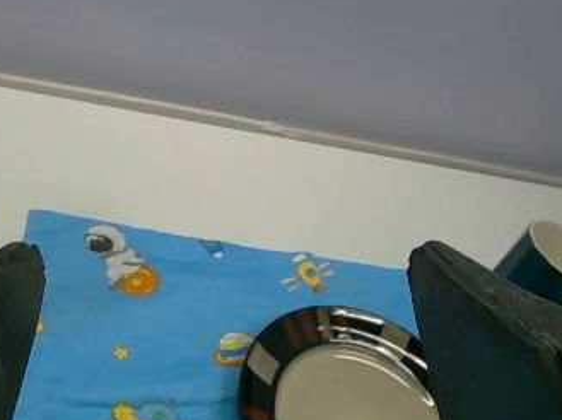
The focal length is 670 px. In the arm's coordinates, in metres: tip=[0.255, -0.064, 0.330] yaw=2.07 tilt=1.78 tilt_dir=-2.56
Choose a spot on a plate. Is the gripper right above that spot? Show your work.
Plate: at (357, 415)
Spot straight below the gripper: below the picture
Gap right in the picture: about 0.213 m
Gap up in the picture: about 0.192 m
Picture right, in the arm's axes = (cos(yaw), sin(yaw)) = (cos(2.07), sin(2.07)) = (-0.479, 0.878)
Picture up, in the arm's axes = (-sin(yaw), cos(yaw)) = (-0.878, -0.479)
Move = gap right * picture right + gap up * picture up = 0.213 * (-0.479, 0.878) + 0.192 * (-0.878, -0.479) = (-0.271, 0.095) m
Target = tip + move = (0.255, -0.064) + (-0.271, 0.095) = (-0.016, 0.031) m
Length of the move = sqrt((-0.271)^2 + 0.095^2) = 0.287 m
Lined up (within 0.02 m)? 0.287 >= 0.02, so no
